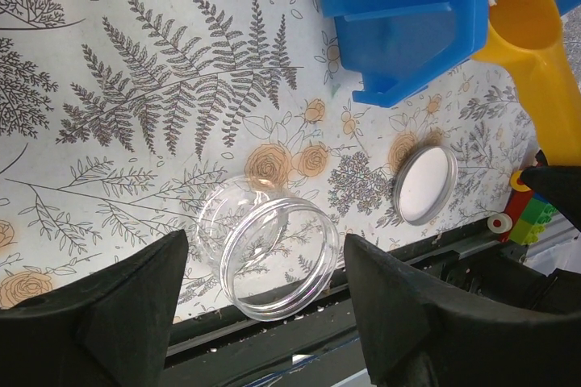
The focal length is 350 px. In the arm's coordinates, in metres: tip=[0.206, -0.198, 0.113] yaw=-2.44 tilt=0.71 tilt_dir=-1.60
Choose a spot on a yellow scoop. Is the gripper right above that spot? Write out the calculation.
Yellow scoop: pixel (524, 47)
Spot straight below the gripper: (188, 176)
Error right in the image ~ 0.170 m
Error up in the image ~ 0.082 m
Image right, in the arm's axes = (cos(yaw), sin(yaw)) = (cos(-2.44), sin(-2.44)) = (-0.764, -0.645)
Image up, in the arm's axes = (-sin(yaw), cos(yaw)) = (0.645, -0.764)
Move = error right * image right + error up * image up = 0.170 * (-0.764, -0.645) + 0.082 * (0.645, -0.764) = (-0.077, -0.172) m
Goal = tip + move = (0.206, -0.198) + (-0.077, -0.172) = (0.129, -0.370) m
Distance to move = sqrt((-0.077)**2 + (-0.172)**2) = 0.188 m
Lined up (within 0.02 m)? 0.188 >= 0.02, so no
